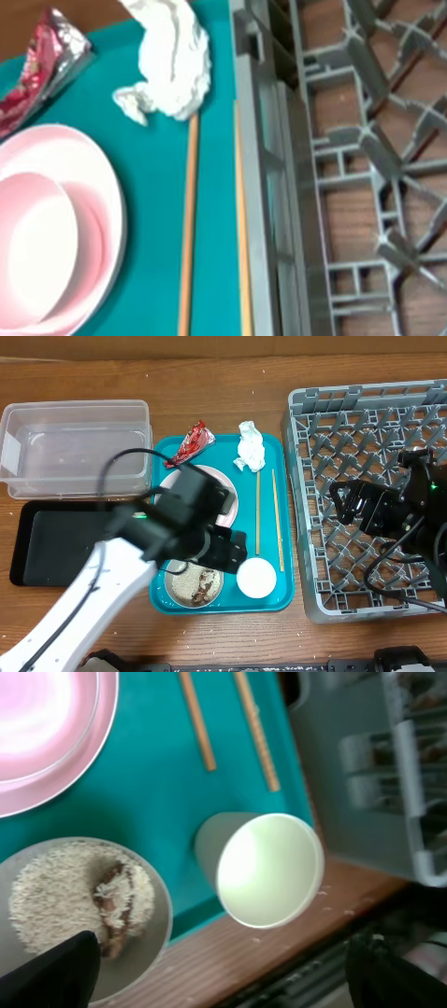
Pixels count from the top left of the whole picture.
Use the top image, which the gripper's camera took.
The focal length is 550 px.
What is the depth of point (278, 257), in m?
0.27
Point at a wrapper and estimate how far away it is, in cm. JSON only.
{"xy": [38, 70], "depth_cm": 50.1}
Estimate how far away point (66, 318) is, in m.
0.40
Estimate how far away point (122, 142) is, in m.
0.45
